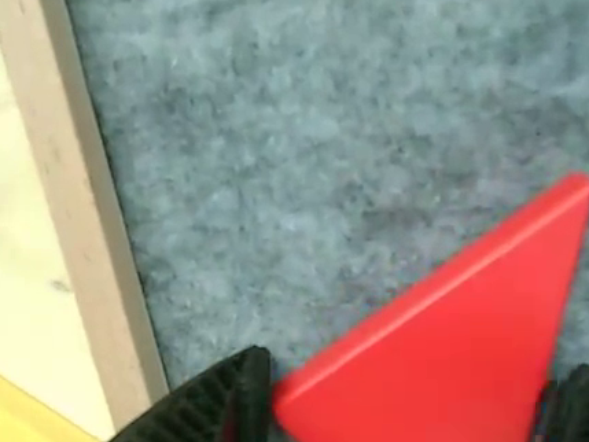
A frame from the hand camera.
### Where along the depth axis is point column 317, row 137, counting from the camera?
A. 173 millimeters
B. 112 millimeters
B.

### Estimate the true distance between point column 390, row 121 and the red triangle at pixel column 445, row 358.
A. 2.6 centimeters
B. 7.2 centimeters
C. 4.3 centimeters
C.

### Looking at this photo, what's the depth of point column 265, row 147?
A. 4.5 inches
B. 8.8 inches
A.

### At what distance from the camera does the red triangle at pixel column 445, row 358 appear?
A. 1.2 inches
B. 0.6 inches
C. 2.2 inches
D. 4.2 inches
D.

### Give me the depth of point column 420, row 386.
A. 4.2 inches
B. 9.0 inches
A.

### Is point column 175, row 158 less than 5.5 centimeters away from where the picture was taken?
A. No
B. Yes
A.

